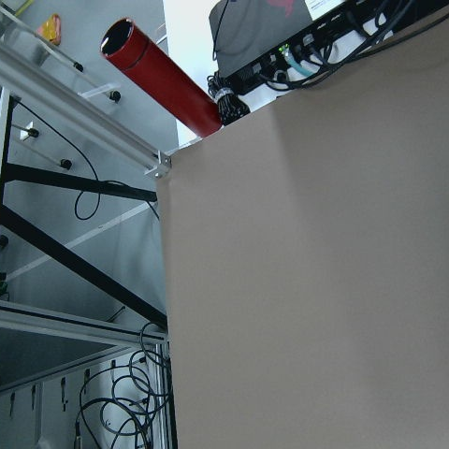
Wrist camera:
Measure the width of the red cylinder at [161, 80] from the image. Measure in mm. 56 mm.
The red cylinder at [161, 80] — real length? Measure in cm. 19.6 cm.
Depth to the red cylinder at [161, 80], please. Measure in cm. 58.1 cm.
